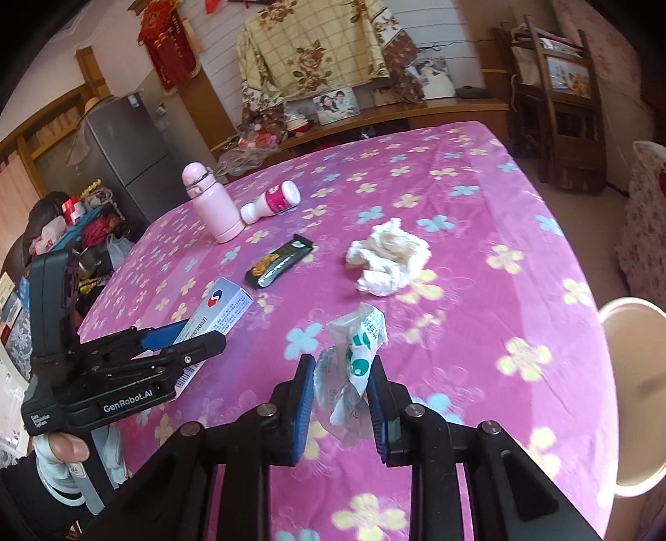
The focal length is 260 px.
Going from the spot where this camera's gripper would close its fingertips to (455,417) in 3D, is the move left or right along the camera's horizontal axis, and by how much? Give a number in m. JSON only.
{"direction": "right", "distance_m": 0.076}

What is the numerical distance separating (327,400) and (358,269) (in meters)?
0.18

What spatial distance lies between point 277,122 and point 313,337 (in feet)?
5.08

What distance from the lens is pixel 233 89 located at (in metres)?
1.27

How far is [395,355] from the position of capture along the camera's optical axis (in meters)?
0.19

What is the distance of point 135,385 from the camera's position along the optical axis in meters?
0.10

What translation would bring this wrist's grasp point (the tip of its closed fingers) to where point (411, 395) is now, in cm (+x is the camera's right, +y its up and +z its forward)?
(5.1, -3.4, 3.4)

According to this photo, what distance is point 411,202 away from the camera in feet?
1.05

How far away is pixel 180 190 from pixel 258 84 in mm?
1048

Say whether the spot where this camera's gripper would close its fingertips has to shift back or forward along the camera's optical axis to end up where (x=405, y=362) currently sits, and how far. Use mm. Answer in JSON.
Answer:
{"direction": "forward", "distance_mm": 52}

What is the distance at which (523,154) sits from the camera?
1.09m

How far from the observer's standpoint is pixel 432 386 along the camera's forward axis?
0.528ft

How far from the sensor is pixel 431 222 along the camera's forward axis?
0.28 m

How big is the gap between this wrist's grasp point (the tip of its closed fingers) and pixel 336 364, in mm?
16

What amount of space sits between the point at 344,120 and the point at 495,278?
1.42 meters

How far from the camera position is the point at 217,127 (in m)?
1.51

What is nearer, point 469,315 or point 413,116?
point 469,315

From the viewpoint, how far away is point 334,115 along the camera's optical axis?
124.8 cm

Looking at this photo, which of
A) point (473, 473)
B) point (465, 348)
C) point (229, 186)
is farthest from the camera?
point (229, 186)

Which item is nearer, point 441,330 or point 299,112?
point 441,330

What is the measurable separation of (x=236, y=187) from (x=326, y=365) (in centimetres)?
81.8

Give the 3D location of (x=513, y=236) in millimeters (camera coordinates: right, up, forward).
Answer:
(187, 60, 220)

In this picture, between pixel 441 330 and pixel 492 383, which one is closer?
pixel 492 383

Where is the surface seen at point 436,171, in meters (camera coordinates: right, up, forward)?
(0.163, 0.201, 0.364)

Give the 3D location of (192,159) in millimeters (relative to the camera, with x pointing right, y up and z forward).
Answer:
(-1277, 1179, 1757)

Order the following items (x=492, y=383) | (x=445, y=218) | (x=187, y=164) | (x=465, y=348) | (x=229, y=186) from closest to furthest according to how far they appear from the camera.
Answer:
(x=492, y=383) < (x=465, y=348) < (x=445, y=218) < (x=229, y=186) < (x=187, y=164)

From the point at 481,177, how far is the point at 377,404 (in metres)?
0.38
